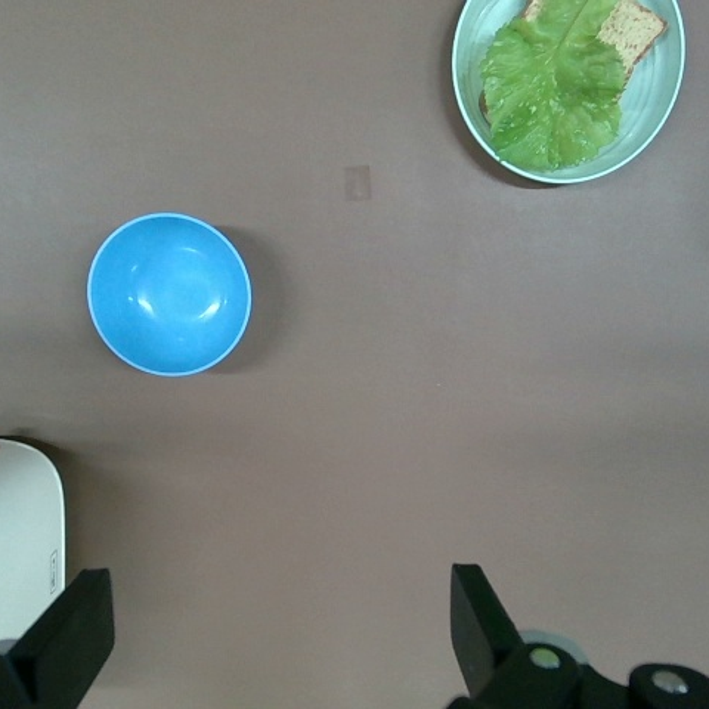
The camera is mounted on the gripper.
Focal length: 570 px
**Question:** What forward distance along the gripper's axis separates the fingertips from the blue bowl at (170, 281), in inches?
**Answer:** 14.0 inches.

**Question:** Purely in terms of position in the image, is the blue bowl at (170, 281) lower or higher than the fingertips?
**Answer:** Higher.

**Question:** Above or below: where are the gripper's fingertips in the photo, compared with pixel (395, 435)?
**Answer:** Below.

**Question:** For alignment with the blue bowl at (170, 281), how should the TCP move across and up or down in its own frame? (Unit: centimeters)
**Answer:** Left 12.4 centimeters / up 10.2 centimeters.

